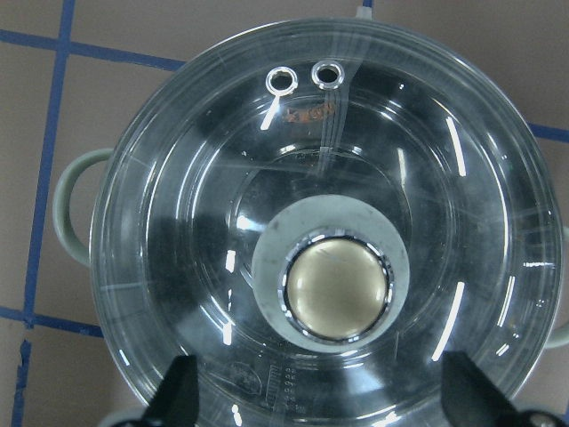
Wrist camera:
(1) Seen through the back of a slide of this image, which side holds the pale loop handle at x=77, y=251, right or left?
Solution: right
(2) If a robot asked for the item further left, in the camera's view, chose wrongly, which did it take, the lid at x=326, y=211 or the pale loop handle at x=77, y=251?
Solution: the lid
